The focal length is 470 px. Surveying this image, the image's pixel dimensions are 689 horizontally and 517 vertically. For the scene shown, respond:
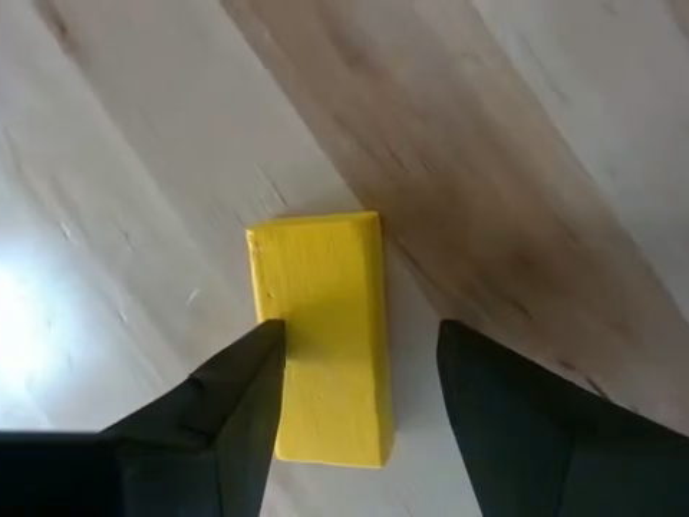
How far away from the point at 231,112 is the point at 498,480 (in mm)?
101

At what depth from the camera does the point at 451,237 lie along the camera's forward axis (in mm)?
112

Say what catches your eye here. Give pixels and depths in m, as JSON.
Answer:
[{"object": "yellow bar", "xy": [322, 338], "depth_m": 0.108}]

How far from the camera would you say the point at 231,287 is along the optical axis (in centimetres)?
13.0

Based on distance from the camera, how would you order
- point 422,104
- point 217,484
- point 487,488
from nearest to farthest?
1. point 217,484
2. point 487,488
3. point 422,104

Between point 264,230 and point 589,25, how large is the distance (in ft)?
0.27

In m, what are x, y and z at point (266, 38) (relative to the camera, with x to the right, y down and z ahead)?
(-0.019, -0.053, 0.112)

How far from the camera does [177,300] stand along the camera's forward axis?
0.443 ft

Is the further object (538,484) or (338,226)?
(338,226)

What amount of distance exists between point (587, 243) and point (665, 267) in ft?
0.06

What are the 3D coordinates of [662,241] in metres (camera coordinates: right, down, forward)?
(0.069, -0.004, 0.103)

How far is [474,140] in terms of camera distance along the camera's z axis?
0.11 meters

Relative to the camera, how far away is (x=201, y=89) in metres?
0.12

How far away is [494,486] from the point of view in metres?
0.08

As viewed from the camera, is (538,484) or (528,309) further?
(528,309)

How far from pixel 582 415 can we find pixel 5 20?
171 mm

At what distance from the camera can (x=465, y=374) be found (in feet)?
0.30

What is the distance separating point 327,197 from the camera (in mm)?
117
